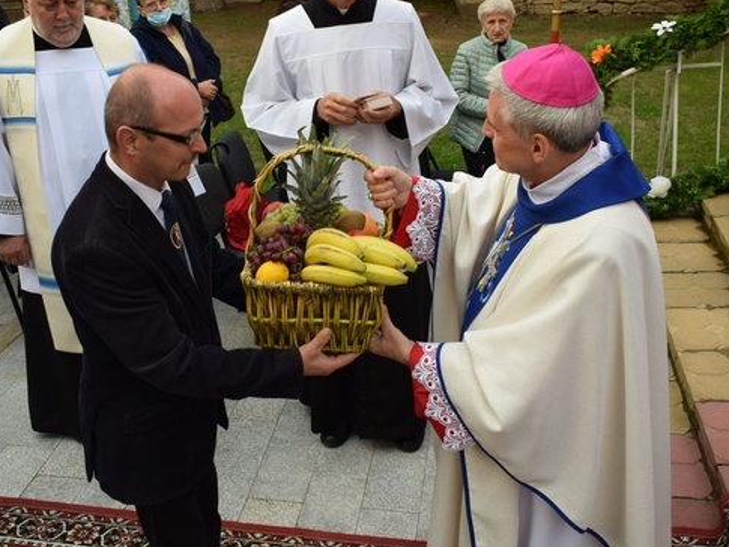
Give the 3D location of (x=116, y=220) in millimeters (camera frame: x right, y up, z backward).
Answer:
(-689, 148, -2296)

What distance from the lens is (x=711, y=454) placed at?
149 inches

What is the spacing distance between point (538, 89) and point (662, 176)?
167 inches

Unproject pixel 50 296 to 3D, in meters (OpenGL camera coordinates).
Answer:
(-1.49, -0.11, -3.94)

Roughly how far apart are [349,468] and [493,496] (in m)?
1.67

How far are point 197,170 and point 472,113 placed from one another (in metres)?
2.00

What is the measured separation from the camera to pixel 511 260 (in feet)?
7.86

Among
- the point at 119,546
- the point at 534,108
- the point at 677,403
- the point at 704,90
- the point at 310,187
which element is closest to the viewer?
the point at 534,108

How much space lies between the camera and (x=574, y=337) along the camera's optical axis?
217 cm

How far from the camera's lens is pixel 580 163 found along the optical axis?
2.26 metres

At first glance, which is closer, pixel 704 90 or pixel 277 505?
pixel 277 505

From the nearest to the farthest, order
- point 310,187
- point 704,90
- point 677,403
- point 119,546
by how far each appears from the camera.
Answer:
point 310,187
point 119,546
point 677,403
point 704,90

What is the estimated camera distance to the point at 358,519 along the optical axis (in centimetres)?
369

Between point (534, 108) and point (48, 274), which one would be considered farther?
point (48, 274)

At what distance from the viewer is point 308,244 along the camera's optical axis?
245 centimetres

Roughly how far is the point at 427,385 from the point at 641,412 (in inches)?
22.3

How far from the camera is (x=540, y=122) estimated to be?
2.17 m

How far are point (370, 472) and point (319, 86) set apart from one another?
186 centimetres

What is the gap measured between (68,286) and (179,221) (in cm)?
48

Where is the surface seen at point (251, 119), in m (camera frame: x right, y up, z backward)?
(-0.55, 0.76, -4.07)

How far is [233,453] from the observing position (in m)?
4.18

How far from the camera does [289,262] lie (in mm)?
2431

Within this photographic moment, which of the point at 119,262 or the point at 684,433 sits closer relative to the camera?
the point at 119,262
